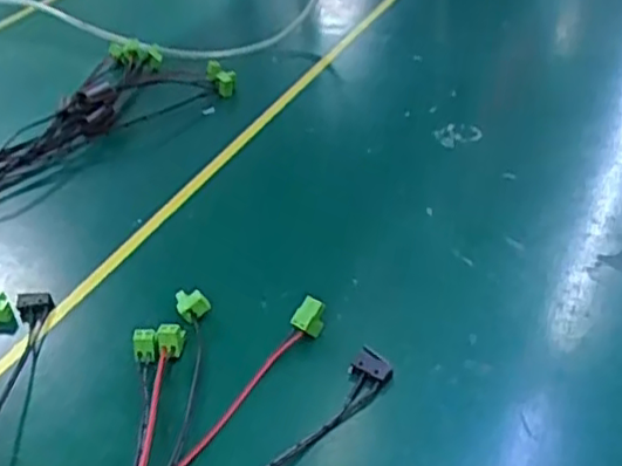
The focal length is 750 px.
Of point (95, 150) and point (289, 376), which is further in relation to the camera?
point (95, 150)

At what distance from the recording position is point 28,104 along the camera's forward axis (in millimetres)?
902

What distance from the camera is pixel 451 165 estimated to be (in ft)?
1.82

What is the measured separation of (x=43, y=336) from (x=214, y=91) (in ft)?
1.04

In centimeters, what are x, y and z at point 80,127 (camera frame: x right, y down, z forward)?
(-19.5, -9.0, 62.9)

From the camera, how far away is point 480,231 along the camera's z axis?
478mm

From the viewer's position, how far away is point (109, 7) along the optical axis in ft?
5.35

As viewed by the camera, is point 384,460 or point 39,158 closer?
point 384,460

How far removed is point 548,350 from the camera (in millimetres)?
388

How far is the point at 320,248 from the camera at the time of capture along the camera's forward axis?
50.5 centimetres

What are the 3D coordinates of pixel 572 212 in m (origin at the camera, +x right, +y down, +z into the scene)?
(0.166, -0.013, 0.488)

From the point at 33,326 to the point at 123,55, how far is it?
38.1cm

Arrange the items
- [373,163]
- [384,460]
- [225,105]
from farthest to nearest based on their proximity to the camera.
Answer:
[225,105] > [373,163] > [384,460]

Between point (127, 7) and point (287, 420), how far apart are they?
140.1 cm

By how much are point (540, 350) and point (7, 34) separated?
724 millimetres

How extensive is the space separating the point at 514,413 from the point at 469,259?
12.0 centimetres

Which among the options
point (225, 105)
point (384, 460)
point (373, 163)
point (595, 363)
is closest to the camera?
point (384, 460)

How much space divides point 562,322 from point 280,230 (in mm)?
199

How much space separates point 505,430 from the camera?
1.159 feet

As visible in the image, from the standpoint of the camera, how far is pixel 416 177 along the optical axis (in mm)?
546

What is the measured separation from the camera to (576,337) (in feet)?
1.30

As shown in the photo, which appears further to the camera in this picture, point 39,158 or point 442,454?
point 39,158

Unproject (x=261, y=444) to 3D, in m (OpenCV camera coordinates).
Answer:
(-0.024, 0.103, 0.365)
